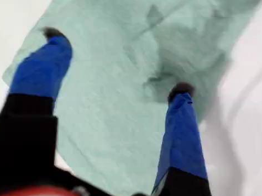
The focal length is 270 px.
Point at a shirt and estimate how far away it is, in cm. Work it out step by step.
Position in the image: (117, 142)
Edge pixels: (51, 2), (209, 100)
Apparent size = √((209 - 51)² + (100 - 2)²) = 186 px
Real size ≈ 28.3 cm
Depth = focal length · real size / apparent size = 270 · 28.3 / 186 = 41.1 cm
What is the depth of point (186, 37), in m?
0.355
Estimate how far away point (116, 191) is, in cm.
43.4
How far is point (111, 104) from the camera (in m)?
0.412
